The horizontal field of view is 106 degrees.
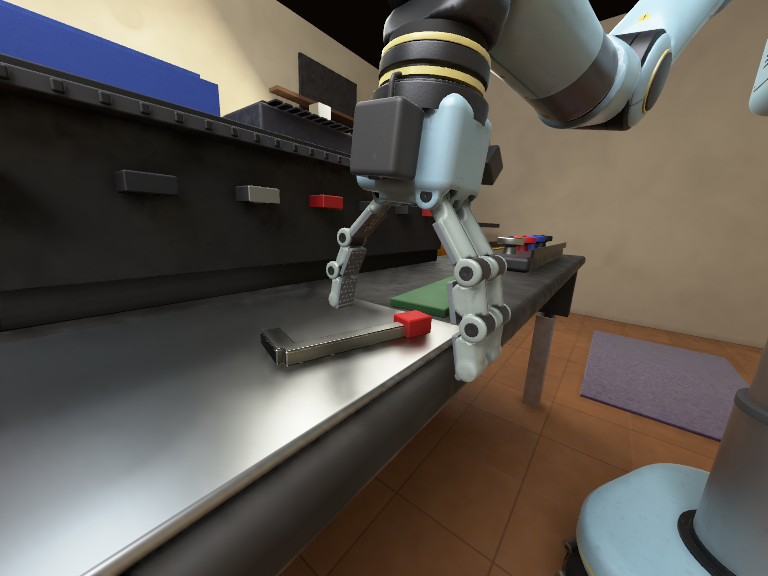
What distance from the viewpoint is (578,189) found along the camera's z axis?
9.121 ft

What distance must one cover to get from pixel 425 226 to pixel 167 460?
72.7 cm

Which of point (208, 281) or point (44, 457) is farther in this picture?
point (208, 281)

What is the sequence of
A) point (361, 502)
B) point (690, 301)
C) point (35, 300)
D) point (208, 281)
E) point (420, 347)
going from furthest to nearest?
point (690, 301)
point (361, 502)
point (208, 281)
point (35, 300)
point (420, 347)

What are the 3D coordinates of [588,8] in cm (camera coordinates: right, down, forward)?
(14.5, -19.8, 20.6)

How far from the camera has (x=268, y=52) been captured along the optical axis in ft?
8.029

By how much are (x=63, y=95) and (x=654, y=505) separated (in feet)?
3.684

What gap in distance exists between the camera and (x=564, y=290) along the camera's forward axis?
1.288 metres

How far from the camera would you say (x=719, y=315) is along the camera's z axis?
2.338 m

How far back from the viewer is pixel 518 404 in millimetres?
1403

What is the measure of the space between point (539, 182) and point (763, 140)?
143.5cm

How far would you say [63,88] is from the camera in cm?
23.5

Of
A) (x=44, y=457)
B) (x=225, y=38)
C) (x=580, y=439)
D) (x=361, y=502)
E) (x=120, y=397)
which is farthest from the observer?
(x=225, y=38)

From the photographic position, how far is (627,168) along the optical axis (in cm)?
254.4

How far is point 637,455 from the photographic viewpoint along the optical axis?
111.4cm

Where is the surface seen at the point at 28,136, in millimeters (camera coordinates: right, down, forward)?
(-301, -128, 246)

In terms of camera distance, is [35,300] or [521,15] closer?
[521,15]

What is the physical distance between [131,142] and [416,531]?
40.49 inches

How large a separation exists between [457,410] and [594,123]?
1.261 meters

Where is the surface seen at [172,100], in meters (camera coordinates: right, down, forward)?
(-0.801, -0.710, 1.101)

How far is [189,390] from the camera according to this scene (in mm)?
176

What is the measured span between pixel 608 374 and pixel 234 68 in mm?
3377

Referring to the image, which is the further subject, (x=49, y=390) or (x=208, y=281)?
(x=208, y=281)
